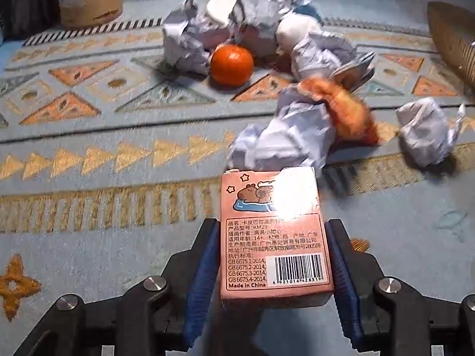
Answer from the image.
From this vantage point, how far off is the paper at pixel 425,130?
222 millimeters
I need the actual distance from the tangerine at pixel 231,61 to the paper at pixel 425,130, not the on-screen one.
173 millimeters
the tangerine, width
38 millimeters
